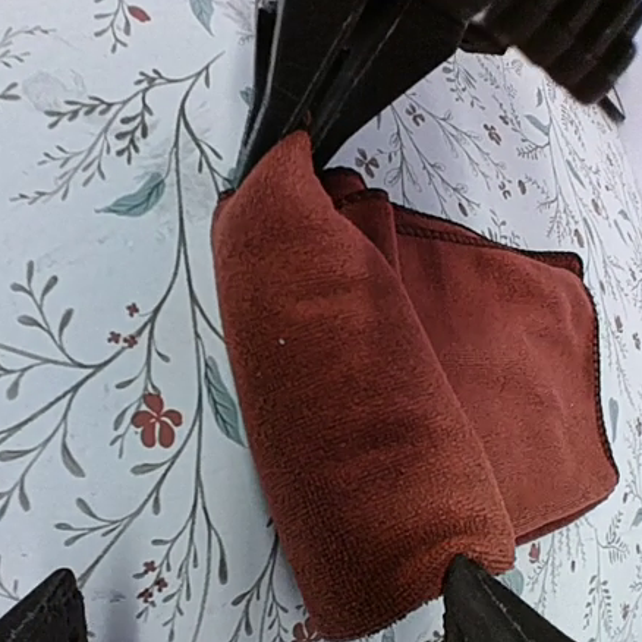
Would you say the towel at <414, 356> is less than 6.1 inches from the gripper's fingertips? Reply YES or NO.
Answer: YES
